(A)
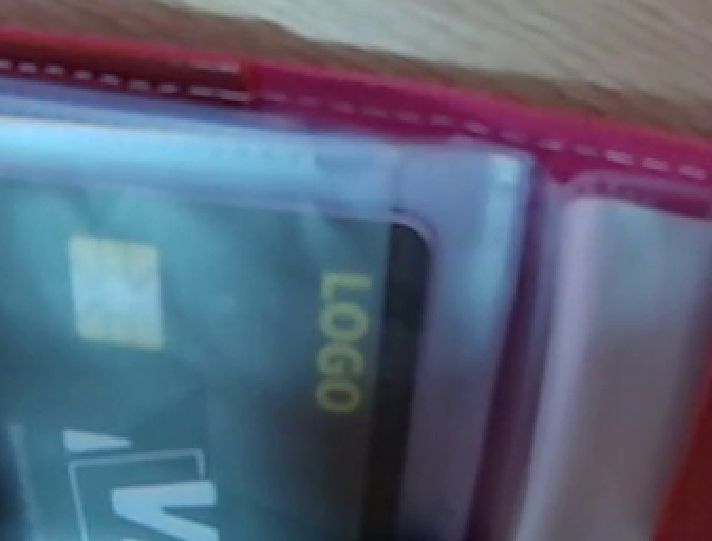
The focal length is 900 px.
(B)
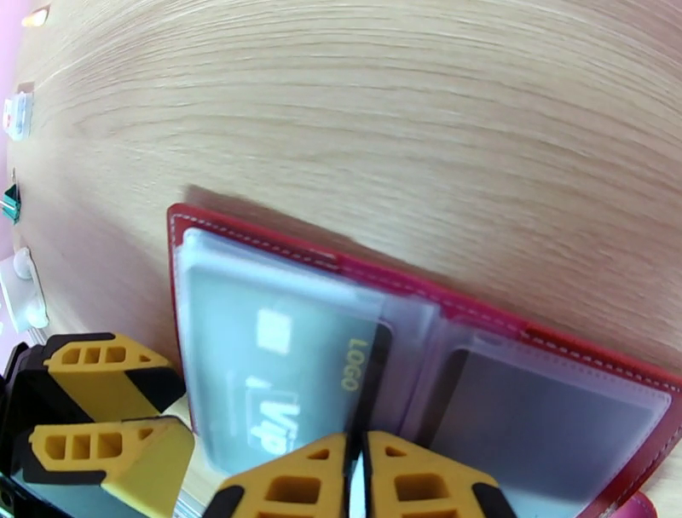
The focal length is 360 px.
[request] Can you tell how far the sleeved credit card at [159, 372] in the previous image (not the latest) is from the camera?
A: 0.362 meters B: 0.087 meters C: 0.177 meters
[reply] B
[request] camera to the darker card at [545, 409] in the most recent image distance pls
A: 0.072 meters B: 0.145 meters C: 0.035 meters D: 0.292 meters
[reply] A
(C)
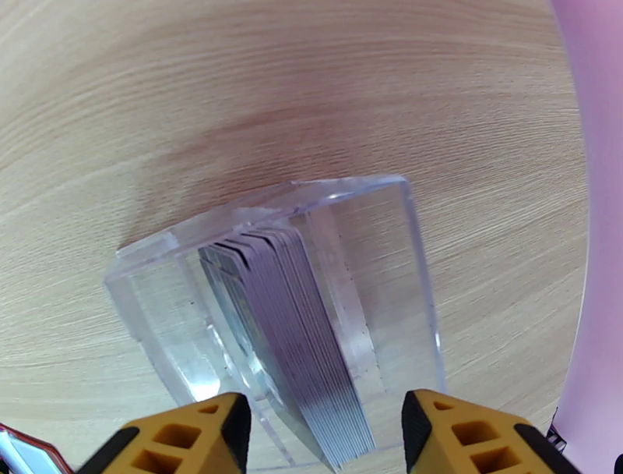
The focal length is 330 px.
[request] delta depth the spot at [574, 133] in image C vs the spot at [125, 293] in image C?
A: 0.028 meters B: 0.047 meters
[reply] A
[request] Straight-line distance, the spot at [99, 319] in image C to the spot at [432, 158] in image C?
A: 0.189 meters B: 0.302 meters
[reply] A
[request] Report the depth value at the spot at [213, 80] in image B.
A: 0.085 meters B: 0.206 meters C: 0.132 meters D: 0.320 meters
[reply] A
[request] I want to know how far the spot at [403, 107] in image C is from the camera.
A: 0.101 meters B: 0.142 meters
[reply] B
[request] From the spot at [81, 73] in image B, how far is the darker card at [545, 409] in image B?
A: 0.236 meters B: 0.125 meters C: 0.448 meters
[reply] A
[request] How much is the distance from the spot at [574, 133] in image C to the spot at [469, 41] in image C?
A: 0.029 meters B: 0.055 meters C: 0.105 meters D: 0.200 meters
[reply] C
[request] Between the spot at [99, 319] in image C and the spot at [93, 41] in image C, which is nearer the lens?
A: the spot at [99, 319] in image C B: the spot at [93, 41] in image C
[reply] B
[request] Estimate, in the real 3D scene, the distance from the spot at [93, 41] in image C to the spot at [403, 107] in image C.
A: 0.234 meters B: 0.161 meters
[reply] B
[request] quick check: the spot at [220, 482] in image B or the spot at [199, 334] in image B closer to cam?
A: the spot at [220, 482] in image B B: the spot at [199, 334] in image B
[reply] B
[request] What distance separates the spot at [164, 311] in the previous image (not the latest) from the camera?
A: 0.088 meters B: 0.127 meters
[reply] B
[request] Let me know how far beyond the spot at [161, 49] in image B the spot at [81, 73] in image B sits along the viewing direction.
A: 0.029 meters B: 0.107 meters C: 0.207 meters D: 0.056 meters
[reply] A
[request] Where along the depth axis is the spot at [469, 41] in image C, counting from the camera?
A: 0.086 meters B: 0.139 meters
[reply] B
